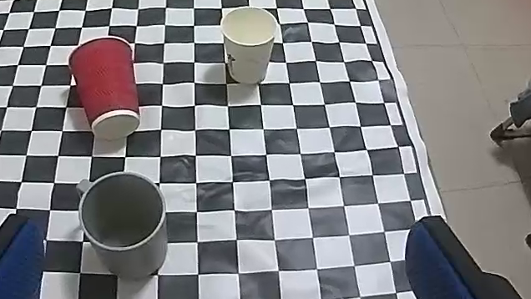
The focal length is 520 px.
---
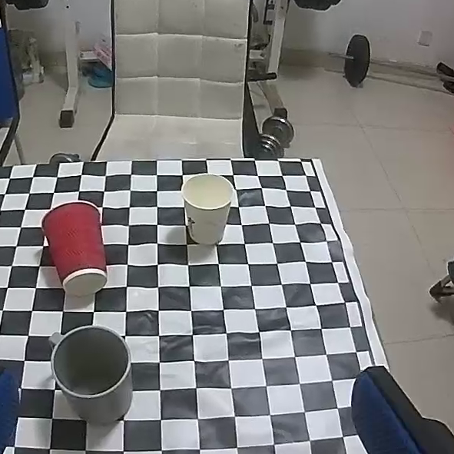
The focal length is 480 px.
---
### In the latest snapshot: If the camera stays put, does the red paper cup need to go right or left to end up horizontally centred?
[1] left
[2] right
2

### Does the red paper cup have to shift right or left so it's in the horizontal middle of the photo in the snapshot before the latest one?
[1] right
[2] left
1

